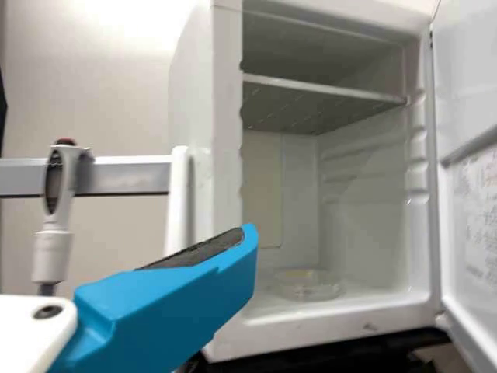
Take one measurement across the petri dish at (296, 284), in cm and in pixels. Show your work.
Physical span ≈ 9.4 cm
Opposite edges: (273, 284), (340, 284)
Apparent span = 340 - 273 = 67 px
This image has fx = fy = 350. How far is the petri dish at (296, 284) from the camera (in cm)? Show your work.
Distance from the camera = focal length * physical span / apparent span = 350 * 9.4 / 67 = 49.1 cm
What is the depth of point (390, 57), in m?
0.512
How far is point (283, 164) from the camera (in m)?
0.657
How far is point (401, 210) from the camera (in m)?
0.503
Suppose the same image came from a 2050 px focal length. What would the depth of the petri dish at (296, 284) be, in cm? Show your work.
Distance from the camera = focal length * physical span / apparent span = 2050 * 9.4 / 67 = 287.6 cm
